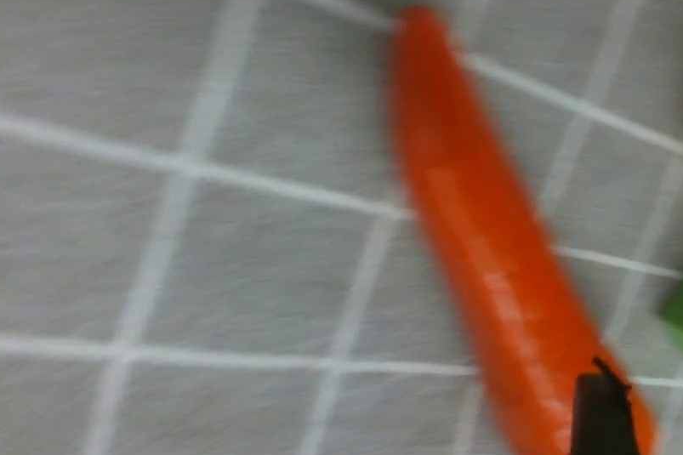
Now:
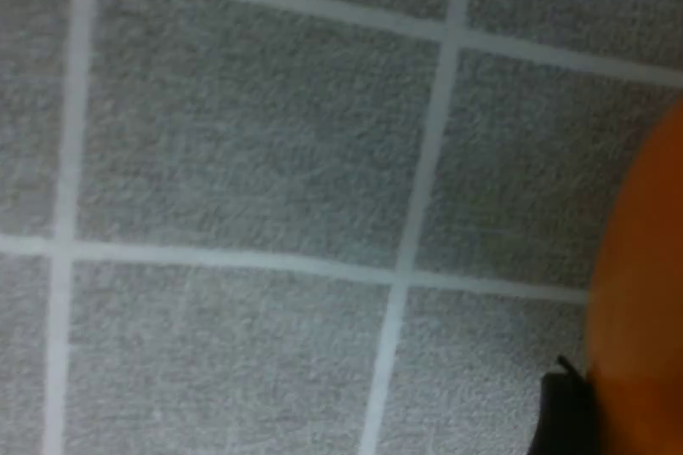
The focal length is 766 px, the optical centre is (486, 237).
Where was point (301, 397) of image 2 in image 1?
[550, 39]
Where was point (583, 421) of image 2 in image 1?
on the gripper
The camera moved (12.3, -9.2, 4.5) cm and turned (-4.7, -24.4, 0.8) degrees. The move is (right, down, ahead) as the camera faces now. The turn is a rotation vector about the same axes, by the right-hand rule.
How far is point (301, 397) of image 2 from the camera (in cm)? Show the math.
Match in image 1: (550, 39)
Lens distortion: small
Without the rotation = (550, 39) rotated by (4.7, 24.4, -0.8) degrees = (917, -68)
Disparity in x = 917 - 301 = 616 px
Pixels from centre = 917 - 486 = 431 px
Depth = (focal length × move right - pixels from centre × move ahead) / disparity = (766 × 12.3 - 431 × 4.5) / 616 = (9421.8 - 1939.5) / 616 = 7482.3 / 616 = 12.1 cm
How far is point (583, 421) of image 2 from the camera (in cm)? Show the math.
Match in image 1: it moves with the camera, so can't triangulate
Estimated depth ≈ 9.7 cm
